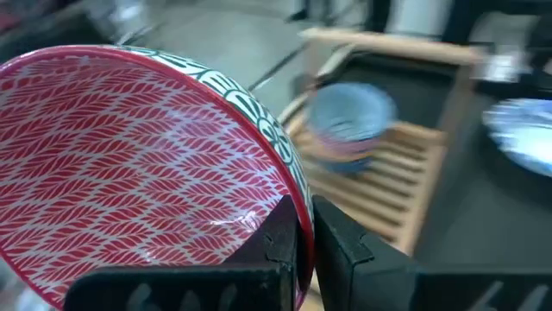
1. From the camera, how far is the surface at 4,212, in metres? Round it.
Depth: 0.12 metres.
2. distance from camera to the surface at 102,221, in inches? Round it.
Depth: 5 inches.
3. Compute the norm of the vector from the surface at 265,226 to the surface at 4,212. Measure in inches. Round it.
It comes to 5 inches.
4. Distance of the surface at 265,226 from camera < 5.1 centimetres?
No.
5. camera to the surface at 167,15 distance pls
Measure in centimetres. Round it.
The surface at 167,15 sits about 356 centimetres away.
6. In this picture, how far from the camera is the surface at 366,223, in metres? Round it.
Roughly 0.39 metres.
